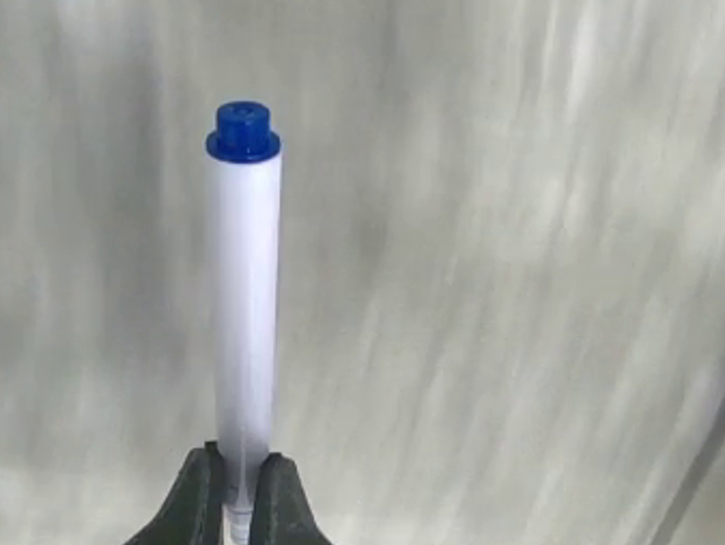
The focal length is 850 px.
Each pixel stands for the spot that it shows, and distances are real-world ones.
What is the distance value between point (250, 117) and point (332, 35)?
2.77 inches

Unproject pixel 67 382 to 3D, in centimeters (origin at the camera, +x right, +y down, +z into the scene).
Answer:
(-7.2, 2.7, 19.9)

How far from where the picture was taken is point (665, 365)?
268 millimetres

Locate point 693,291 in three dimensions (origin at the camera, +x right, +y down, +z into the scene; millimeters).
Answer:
(94, 6, 251)

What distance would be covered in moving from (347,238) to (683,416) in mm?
151

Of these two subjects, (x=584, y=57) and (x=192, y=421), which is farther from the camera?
(x=192, y=421)

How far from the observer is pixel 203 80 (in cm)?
16.9

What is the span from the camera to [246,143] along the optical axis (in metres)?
0.109

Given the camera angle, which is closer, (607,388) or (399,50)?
(399,50)

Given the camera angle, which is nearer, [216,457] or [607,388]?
[216,457]

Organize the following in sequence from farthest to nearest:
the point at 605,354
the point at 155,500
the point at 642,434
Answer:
the point at 642,434 > the point at 605,354 > the point at 155,500

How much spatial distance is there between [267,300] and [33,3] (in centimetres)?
7.4

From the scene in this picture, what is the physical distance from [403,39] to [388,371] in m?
0.091

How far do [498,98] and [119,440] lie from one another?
0.413ft

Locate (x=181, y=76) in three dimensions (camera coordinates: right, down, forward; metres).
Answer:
(-0.035, -0.038, 0.167)

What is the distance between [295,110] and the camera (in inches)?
7.05

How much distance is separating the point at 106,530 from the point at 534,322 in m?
0.136

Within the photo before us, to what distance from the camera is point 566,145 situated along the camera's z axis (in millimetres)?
207

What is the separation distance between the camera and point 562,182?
0.697 feet

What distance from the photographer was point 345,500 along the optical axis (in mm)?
258

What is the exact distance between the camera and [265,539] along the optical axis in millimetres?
96

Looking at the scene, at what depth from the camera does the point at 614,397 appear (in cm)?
26.9

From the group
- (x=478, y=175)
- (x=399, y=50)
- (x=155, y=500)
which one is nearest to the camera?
(x=399, y=50)
